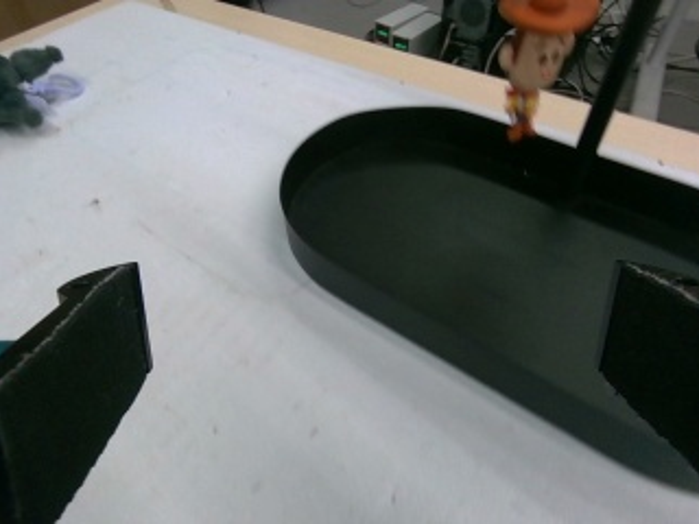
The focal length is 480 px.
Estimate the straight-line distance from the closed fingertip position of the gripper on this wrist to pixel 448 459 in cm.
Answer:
12.2

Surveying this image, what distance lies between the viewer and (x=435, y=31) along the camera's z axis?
1.52 m

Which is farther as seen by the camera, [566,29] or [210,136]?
[210,136]

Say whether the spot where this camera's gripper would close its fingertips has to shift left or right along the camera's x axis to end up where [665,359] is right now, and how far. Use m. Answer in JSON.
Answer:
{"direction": "right", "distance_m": 0.050}

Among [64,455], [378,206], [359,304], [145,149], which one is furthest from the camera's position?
[145,149]

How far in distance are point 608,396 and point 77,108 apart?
17.31 inches

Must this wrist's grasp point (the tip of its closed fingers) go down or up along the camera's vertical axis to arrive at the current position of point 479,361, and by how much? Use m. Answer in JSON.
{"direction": "down", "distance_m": 0.037}

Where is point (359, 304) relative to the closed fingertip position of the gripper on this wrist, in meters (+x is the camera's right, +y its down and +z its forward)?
(0.003, 0.015, 0.133)

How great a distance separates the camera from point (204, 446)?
0.671ft

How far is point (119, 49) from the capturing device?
1.548 feet

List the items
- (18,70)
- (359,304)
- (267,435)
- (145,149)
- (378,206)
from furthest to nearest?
(18,70)
(145,149)
(378,206)
(359,304)
(267,435)

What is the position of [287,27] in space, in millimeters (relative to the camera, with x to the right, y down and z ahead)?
(-70, -261, 521)

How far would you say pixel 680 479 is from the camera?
7.35 inches

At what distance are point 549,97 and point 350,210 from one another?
223 millimetres

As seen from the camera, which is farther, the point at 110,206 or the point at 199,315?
the point at 110,206

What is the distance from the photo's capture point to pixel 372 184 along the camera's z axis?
1.040 ft

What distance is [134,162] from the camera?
0.34 m

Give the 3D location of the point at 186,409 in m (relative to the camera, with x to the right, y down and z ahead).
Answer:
(-0.076, 0.068, 0.216)

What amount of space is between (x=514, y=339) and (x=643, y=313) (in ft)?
0.52

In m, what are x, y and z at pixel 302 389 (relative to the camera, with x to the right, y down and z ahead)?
(-0.022, 0.060, 0.221)

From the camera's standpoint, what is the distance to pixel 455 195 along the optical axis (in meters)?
0.31

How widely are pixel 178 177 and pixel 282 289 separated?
5.17 inches

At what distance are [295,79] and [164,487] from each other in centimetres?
33.8

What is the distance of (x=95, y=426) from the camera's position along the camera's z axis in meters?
0.07

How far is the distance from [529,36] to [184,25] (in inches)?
16.39

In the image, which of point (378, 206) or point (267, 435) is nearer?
point (267, 435)

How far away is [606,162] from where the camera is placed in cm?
28.2
